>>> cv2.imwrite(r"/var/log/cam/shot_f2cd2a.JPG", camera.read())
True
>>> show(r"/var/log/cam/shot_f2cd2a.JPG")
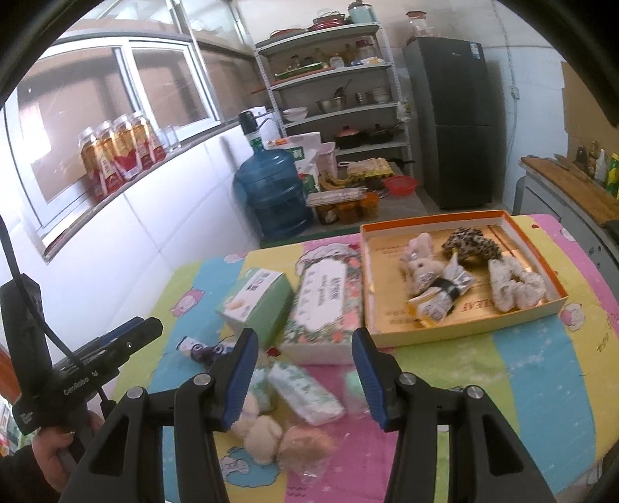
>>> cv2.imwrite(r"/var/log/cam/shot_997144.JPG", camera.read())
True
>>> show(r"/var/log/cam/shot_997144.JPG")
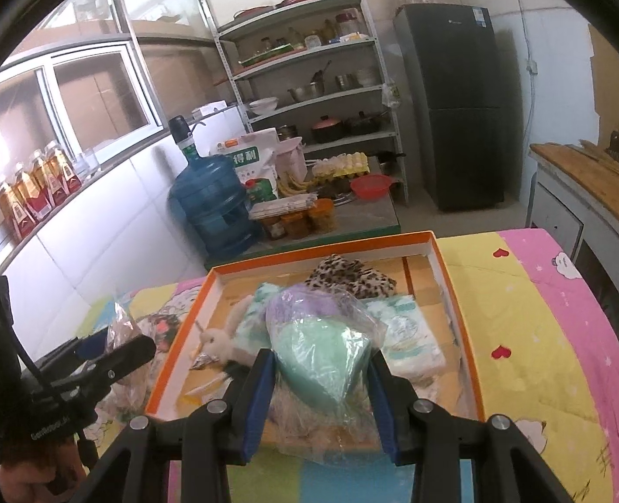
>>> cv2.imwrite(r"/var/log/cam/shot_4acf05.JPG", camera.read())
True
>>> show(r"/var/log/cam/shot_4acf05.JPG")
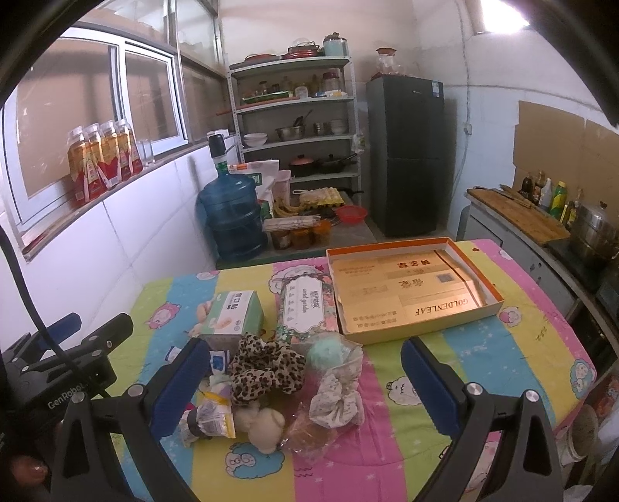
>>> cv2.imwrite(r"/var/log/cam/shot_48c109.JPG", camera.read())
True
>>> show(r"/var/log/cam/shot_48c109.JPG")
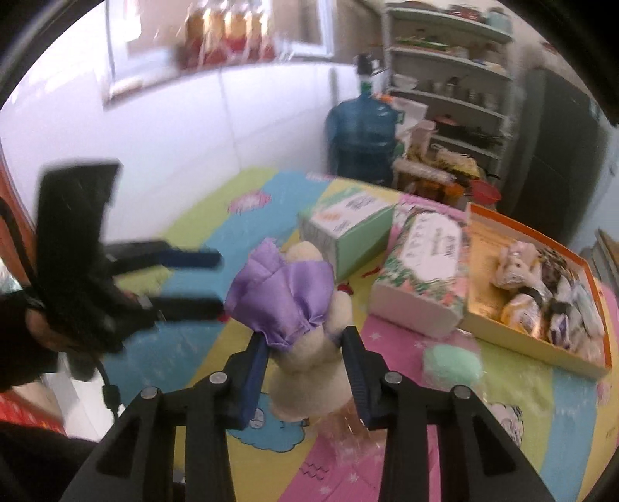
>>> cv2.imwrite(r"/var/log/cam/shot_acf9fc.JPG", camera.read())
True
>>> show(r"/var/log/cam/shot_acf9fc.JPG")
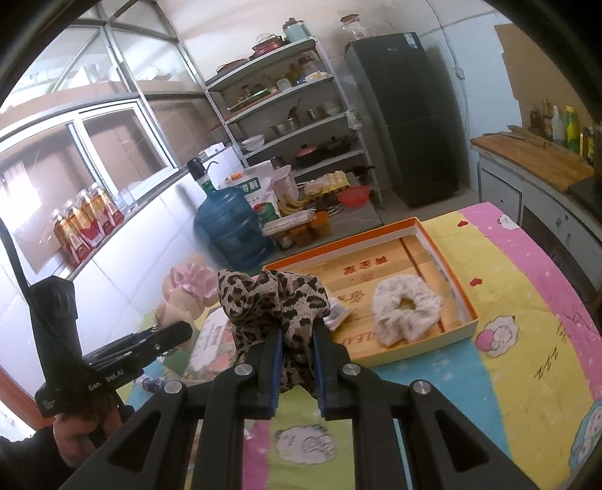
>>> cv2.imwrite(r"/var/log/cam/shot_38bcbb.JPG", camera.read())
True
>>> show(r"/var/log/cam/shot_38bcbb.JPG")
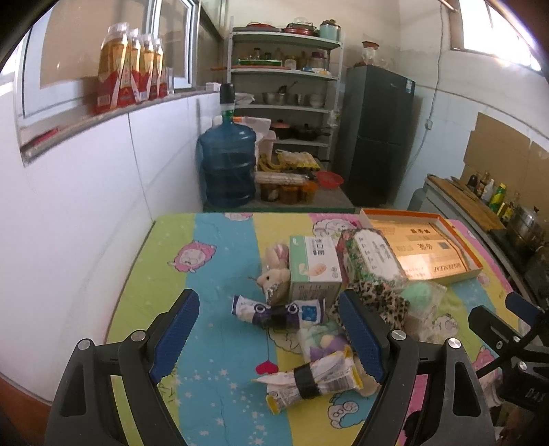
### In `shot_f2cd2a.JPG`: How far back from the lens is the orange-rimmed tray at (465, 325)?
About 217 millimetres from the camera.

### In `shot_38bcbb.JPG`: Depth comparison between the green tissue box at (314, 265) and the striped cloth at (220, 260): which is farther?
The striped cloth is deeper.

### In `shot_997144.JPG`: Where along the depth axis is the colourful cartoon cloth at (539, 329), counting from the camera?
Depth: 177 millimetres.

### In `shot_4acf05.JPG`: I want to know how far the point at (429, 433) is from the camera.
Maybe 208 millimetres.

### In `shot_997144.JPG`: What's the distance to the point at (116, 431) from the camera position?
It's roughly 217 millimetres from the lens.

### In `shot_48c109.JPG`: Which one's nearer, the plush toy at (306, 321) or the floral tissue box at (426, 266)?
It looks like the plush toy is nearer.

